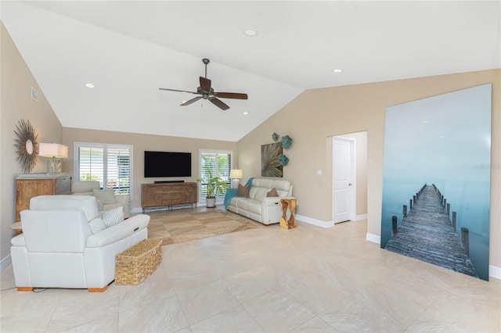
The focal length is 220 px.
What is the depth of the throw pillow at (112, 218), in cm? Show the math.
Edge pixels: (101, 219), (124, 212)
Physical span ≈ 29.0 cm
Apparent span = √((124 - 101)² + (219 - 212)²) = 24 px
Depth = focal length · physical span / apparent span = 220 · 29.0 / 24 = 265.8 cm
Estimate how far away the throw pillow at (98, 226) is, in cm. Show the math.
Edge pixels: (89, 228), (103, 222)
Physical span ≈ 16.9 cm
Apparent span = √((103 - 89)² + (228 - 222)²) = 15 px
Depth = focal length · physical span / apparent span = 220 · 16.9 / 15 = 247.9 cm
